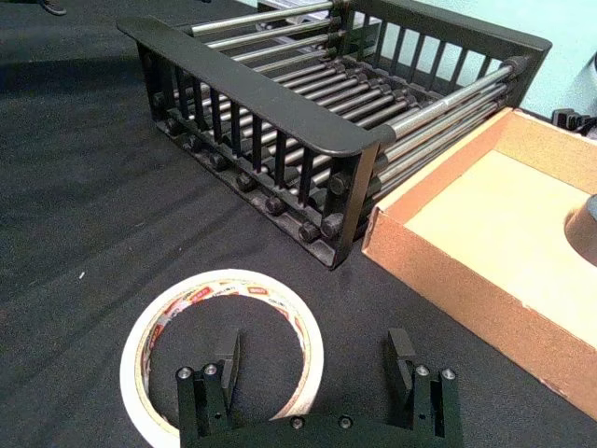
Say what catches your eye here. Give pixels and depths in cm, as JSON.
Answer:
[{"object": "white tape", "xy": [220, 349], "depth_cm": 16.6}, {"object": "brown box", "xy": [477, 224], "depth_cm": 26.0}, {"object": "black box", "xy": [270, 98], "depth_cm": 18.6}]

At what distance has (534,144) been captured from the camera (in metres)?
0.313

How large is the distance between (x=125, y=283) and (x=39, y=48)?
0.393 meters

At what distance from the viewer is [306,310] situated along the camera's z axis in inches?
7.37

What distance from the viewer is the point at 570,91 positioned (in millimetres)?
376

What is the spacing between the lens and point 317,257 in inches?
8.88

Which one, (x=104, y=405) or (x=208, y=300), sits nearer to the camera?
(x=104, y=405)

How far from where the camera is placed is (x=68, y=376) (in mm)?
165

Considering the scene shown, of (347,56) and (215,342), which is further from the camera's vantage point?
(347,56)

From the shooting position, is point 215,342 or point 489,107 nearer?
point 215,342

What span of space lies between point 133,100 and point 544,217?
37.5 centimetres

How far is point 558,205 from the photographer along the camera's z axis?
0.284 meters

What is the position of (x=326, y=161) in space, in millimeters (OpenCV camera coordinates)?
(19, -51, 278)

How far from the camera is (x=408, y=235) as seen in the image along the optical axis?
200mm

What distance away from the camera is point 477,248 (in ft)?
0.798

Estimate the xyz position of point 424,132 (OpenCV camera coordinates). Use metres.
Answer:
(0.076, -0.060, 0.225)

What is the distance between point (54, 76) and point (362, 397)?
42.8 centimetres

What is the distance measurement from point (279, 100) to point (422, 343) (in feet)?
0.478
